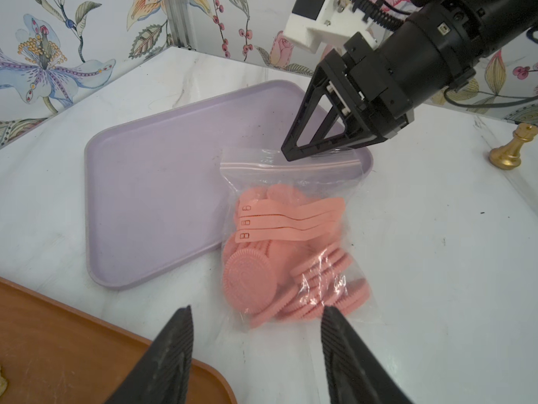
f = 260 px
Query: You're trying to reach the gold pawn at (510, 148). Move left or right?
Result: It's right for the gold pawn at (510, 148).
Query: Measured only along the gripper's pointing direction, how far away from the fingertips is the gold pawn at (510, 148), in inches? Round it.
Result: 8 inches or so.
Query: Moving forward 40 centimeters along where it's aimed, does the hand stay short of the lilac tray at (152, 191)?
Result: no
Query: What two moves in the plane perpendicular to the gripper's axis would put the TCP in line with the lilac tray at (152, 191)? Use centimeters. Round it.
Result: Move the gripper 12 centimeters to the left and 5 centimeters down.
